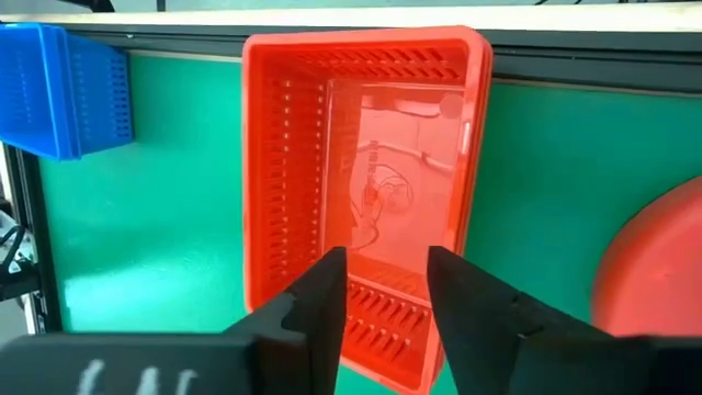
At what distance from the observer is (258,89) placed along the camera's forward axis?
0.576ft

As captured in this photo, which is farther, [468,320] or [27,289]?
[27,289]

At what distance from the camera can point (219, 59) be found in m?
0.28

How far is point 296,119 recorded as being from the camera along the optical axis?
20.0 centimetres

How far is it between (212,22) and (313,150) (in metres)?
0.14

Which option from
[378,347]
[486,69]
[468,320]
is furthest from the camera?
[378,347]

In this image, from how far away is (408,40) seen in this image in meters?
0.13

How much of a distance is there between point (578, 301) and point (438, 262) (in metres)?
0.13

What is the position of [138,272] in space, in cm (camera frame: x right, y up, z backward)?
(-25.7, -8.6, -42.4)

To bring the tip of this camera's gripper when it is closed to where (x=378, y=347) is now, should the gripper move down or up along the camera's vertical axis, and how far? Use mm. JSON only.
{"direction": "down", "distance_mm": 57}

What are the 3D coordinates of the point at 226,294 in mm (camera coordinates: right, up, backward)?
(-120, -90, -338)

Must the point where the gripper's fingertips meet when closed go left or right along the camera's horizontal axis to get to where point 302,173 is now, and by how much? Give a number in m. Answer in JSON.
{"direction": "left", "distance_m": 0.041}

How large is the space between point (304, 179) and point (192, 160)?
16.6 centimetres

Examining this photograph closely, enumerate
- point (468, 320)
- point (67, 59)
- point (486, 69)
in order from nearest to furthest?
point (468, 320), point (486, 69), point (67, 59)

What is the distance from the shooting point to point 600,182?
16.4 cm

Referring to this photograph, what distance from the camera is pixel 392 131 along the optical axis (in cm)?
20.5

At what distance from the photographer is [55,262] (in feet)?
1.87

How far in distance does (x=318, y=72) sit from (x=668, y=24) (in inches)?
6.12

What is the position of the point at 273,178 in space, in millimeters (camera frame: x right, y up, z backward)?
(-43, 12, -196)

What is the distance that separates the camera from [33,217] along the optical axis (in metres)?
0.54

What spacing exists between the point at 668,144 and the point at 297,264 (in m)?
0.20

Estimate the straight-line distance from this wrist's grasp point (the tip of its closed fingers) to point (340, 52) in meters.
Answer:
0.10

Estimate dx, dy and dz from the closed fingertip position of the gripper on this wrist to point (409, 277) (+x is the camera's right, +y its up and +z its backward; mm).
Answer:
(24, -28, -105)

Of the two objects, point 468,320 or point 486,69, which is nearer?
point 468,320

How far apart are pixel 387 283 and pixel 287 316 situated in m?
0.16

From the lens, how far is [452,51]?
132mm

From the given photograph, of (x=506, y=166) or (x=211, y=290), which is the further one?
(x=211, y=290)
